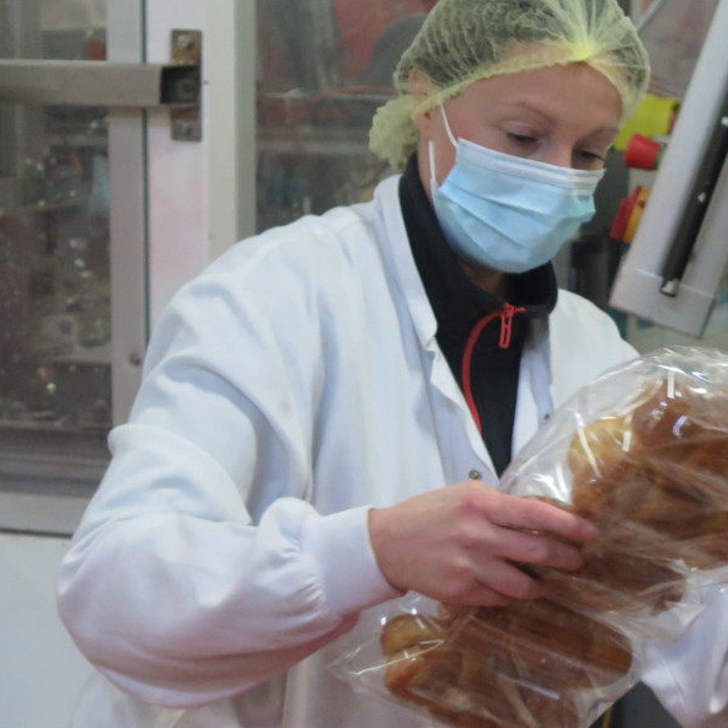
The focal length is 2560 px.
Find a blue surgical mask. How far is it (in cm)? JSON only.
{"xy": [508, 205], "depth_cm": 210.5}
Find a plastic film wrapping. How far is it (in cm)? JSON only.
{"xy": [643, 563], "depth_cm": 181.4}
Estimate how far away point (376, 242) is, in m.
2.158
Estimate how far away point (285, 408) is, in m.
2.021
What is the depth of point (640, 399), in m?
1.774
